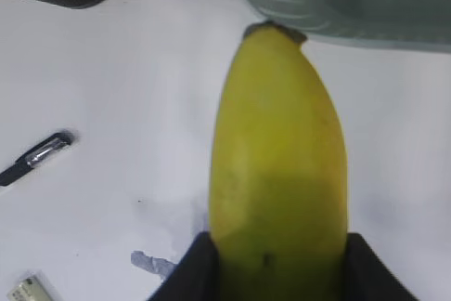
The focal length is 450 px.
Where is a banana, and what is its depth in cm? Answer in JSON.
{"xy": [277, 181], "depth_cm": 9.0}
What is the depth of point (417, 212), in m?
0.26
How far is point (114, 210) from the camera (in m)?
0.32
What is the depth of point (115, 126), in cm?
31.2
